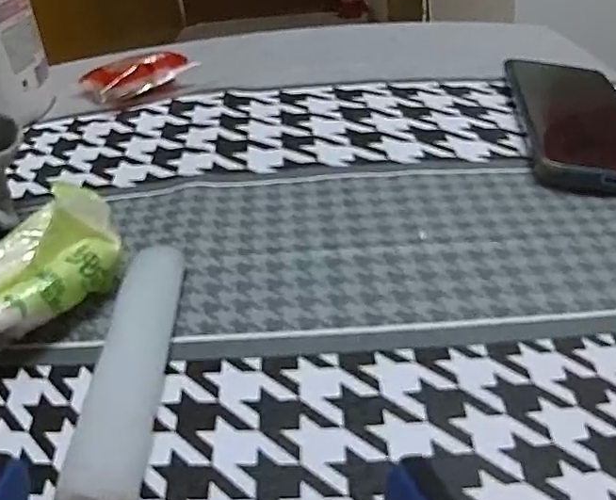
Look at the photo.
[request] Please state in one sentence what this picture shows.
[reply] The picture shows a tabletop with a patterned black, white and grey covering, on which several everyday items have been placed.
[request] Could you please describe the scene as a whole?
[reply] The scene is an indoor table whose surface carries bands of houndstooth pattern. A dark phone rests on the right, while colourful packages and a pale, rod-like object lie towards the left. Blue parts, probably belonging to a gripper, appear along the bottom edge.
[request] Need the farther of the spot at pixel (124, 159) and the spot at pixel (90, 117) from the camera.
[reply] spot at pixel (90, 117)
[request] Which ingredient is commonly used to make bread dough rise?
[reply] Yeast.
[request] Using depth, how far is the spot at pixel (90, 117) from the point at (581, 423)? In centimeters, please. Just the number.
[reply] 35.5
[request] How far back from the lens is the spot at pixel (601, 446)? In centimeters, please. Just the number.
[reply] 14.7
[request] Could you check which is nearer to the camera, the spot at pixel (476, 165) or the point at (581, 423)?
[reply] point at (581, 423)
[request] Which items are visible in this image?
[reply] A smartphone, a red package, a green package, a pale cylindrical object, and parts of a white container and a grey object are visible.
